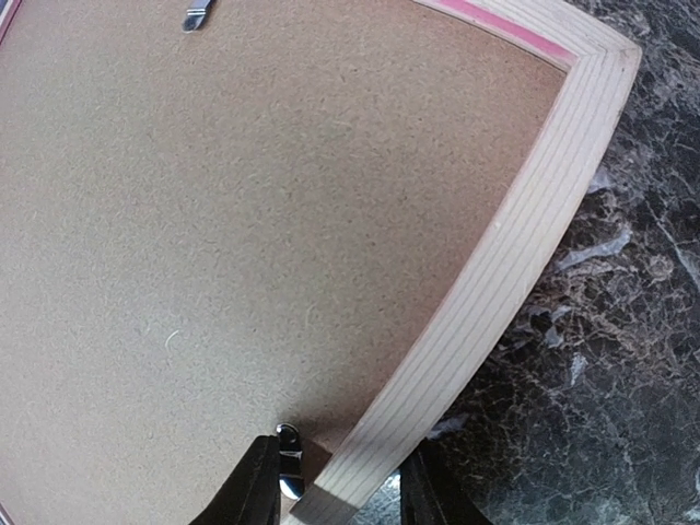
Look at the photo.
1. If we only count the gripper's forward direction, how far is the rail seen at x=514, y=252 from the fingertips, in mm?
Around 10 mm
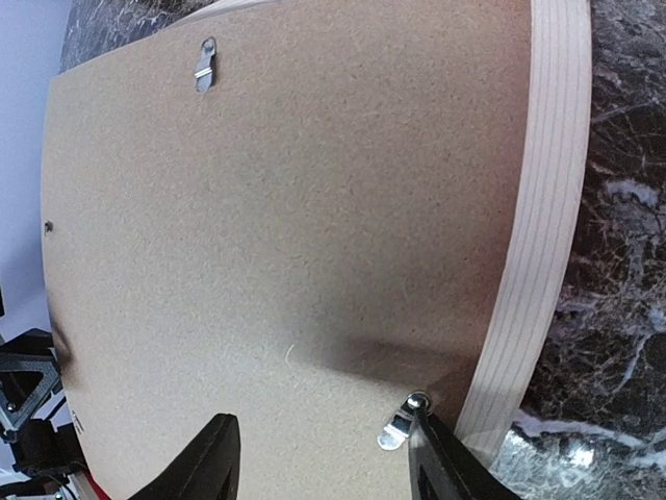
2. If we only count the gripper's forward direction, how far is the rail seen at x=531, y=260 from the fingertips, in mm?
Around 12 mm
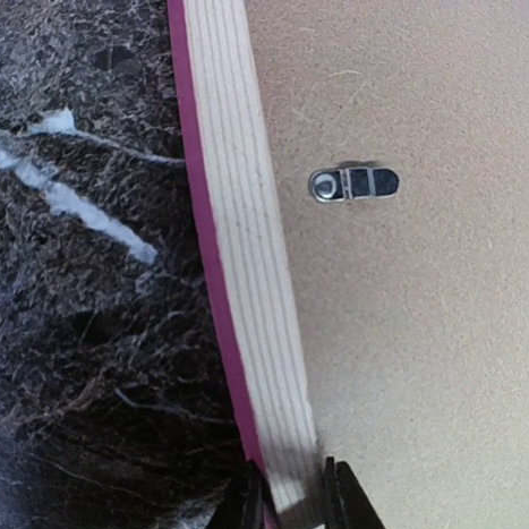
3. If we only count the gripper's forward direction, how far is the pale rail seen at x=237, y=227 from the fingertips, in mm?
Around 13 mm
